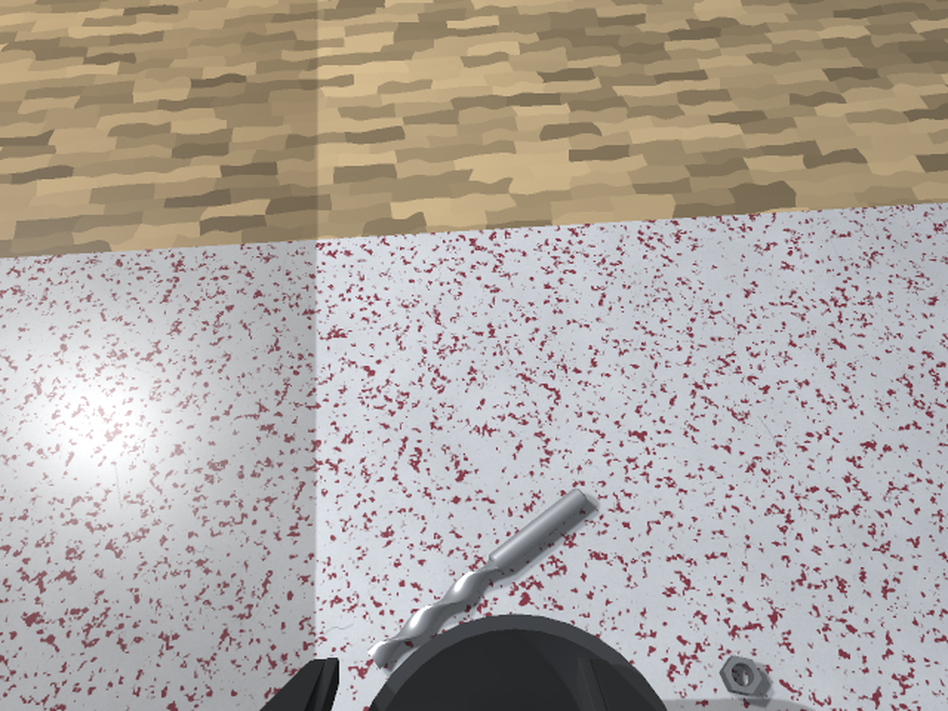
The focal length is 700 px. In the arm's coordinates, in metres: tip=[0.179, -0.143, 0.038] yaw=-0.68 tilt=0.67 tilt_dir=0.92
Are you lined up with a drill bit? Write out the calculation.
Drill bit: at (477, 576)
Spot straight below the gripper: (462, 693)
Offset right in the picture ~ 0.004 m
Offset up in the picture ~ 0.037 m
Picture right, in the arm's axes = (cos(yaw), sin(yaw)) = (cos(-0.68), sin(-0.68)) = (0.778, -0.629)
Picture up, in the arm's axes = (-sin(yaw), cos(yaw)) = (0.629, 0.778)
Move = offset right * picture right + offset up * picture up = 0.004 * (0.778, -0.629) + 0.037 * (0.629, 0.778) = (0.026, 0.026) m
Target = tip + move = (0.179, -0.143) + (0.026, 0.026) = (0.205, -0.117) m
Distance to move = sqrt(0.026**2 + 0.026**2) = 0.037 m
Lined up (within 0.02 m)? 0.037 >= 0.02, so no
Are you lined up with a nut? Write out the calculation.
Nut: at (751, 676)
Spot straight below the gripper: (462, 693)
Offset right in the picture ~ 0.085 m
Offset up in the picture ~ 0.007 m
Picture right, in the arm's axes = (cos(yaw), sin(yaw)) = (cos(-0.68), sin(-0.68)) = (0.778, -0.629)
Picture up, in the arm's axes = (-sin(yaw), cos(yaw)) = (0.629, 0.778)
Move = offset right * picture right + offset up * picture up = 0.085 * (0.778, -0.629) + 0.007 * (0.629, 0.778) = (0.071, -0.048) m
Target = tip + move = (0.179, -0.143) + (0.071, -0.048) = (0.250, -0.191) m
Distance to move = sqrt(0.071**2 + (-0.048)**2) = 0.086 m
Lined up (within 0.02 m)? 0.086 >= 0.02, so no
